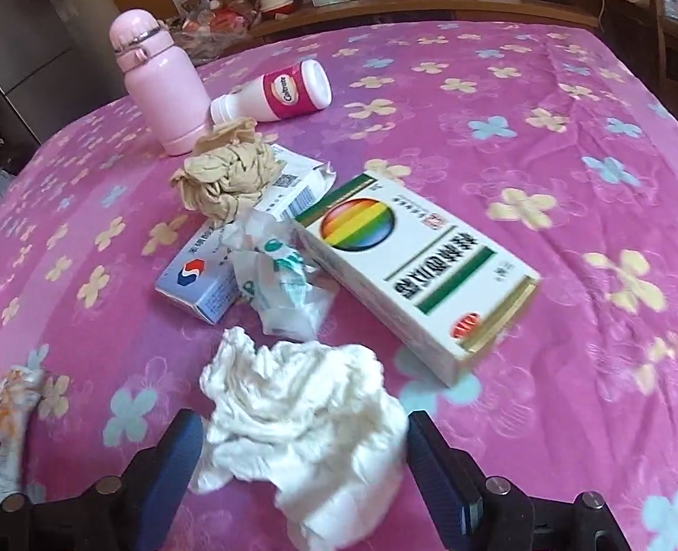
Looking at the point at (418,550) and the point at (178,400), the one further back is the point at (178,400).
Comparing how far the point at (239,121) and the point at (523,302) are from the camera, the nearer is the point at (523,302).
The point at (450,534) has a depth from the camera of seven centimetres.
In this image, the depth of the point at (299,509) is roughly nine centimetres.
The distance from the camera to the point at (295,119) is thirty-one centimetres.
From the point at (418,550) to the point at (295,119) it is thirty-three centimetres.
